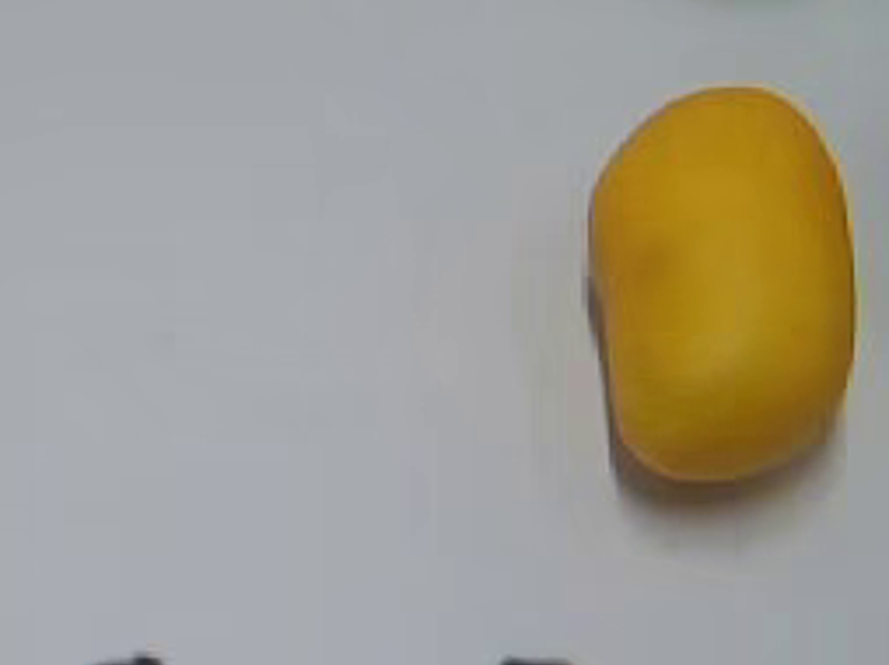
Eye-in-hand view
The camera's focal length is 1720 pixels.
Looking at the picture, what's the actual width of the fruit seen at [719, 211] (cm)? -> 6.1 cm
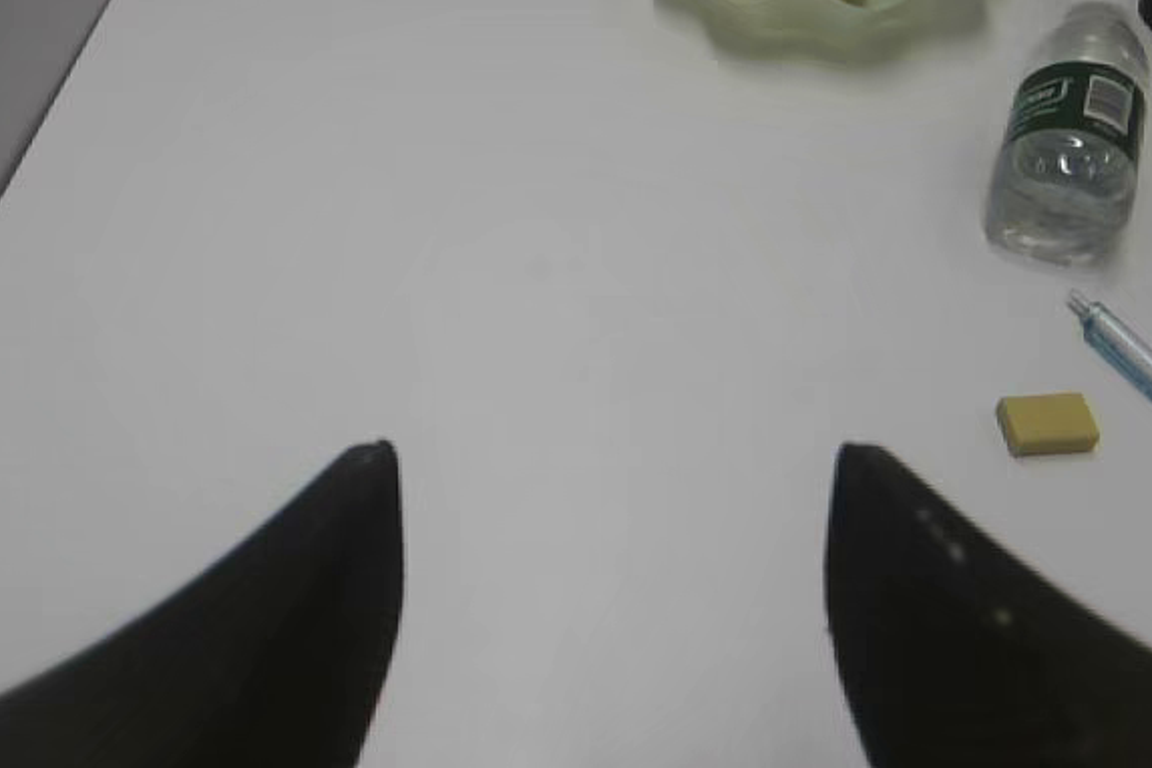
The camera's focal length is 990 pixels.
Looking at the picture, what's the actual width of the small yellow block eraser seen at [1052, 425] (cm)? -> 2.3 cm
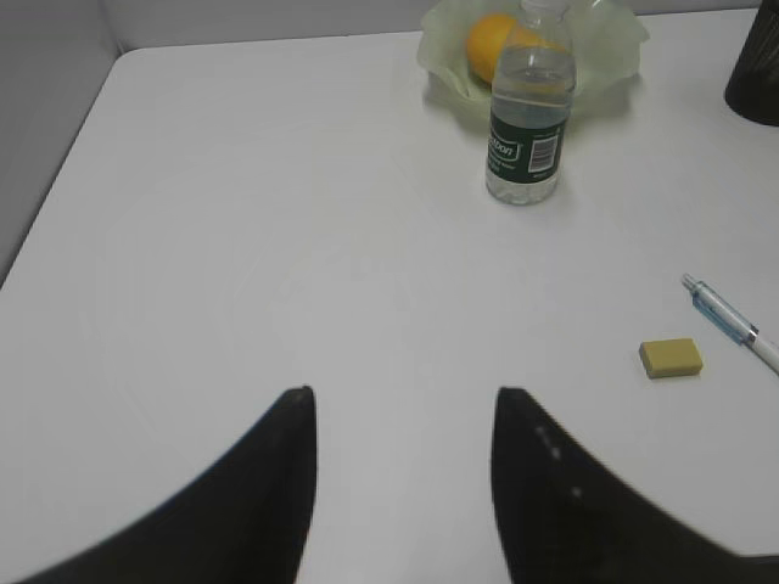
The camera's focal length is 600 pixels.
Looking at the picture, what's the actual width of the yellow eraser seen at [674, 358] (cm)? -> 2.3 cm
